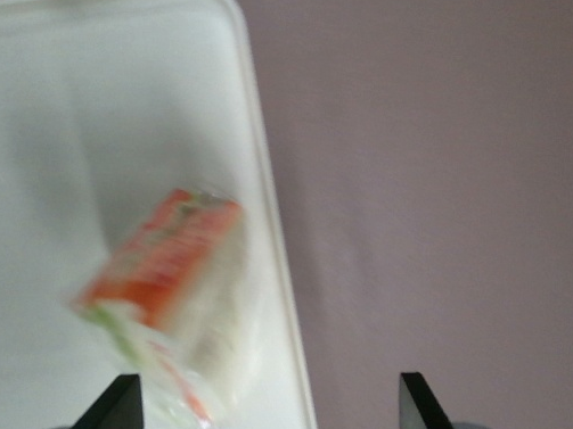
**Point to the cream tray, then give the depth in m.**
<35, 124>, 0.269 metres

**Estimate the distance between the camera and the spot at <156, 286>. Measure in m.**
0.187 metres or so.

